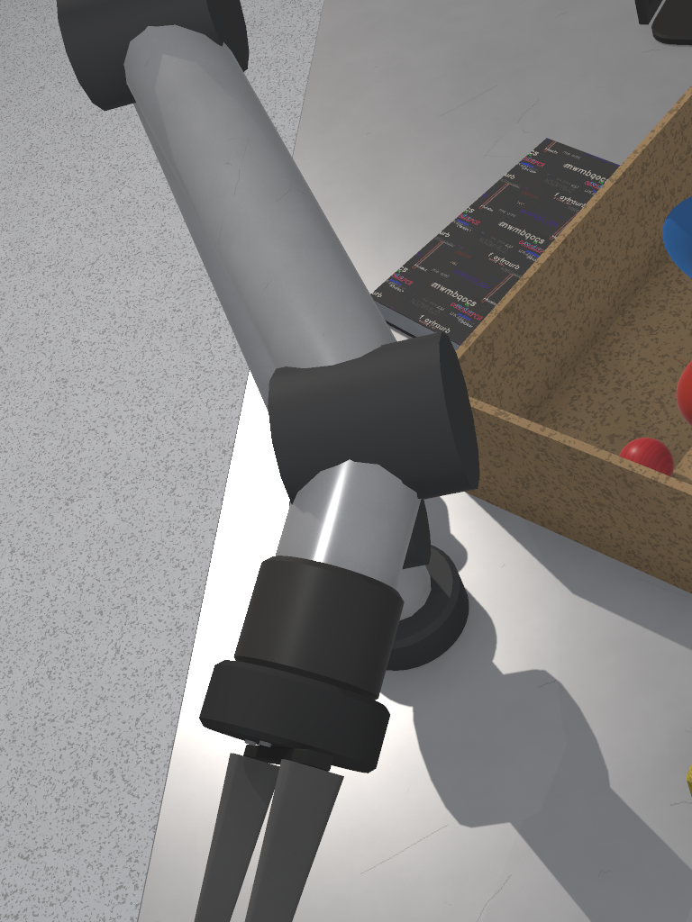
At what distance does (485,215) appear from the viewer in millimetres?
1297

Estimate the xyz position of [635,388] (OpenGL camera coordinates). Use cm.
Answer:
(22.4, 5.6, -114.6)

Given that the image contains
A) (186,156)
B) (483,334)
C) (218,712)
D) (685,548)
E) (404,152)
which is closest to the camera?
(218,712)

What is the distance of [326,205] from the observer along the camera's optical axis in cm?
142.3

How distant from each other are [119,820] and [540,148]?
1.025m

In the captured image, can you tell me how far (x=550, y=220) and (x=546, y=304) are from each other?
0.175 m

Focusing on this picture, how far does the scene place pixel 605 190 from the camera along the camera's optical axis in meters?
1.126

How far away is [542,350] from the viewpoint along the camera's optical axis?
3.725ft

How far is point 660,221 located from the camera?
3.930 ft

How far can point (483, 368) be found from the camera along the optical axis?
1.085 meters

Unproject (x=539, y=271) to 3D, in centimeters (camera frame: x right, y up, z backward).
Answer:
(14.3, 14.0, -109.5)

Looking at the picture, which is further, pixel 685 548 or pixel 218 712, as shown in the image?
pixel 685 548

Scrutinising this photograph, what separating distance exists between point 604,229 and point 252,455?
0.339 m

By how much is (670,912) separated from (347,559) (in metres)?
0.389

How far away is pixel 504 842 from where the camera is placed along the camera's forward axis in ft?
3.075

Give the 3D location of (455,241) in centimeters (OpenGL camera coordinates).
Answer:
(9.5, 19.1, -128.7)

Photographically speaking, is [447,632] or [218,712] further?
[447,632]

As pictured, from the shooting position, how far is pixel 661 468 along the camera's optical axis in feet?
3.446

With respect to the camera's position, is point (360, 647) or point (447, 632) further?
point (447, 632)

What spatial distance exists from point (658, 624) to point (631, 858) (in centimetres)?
17.1

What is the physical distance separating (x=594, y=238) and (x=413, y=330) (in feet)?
0.631

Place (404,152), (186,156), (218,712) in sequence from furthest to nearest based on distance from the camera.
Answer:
(404,152), (186,156), (218,712)

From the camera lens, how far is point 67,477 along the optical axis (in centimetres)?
232.4
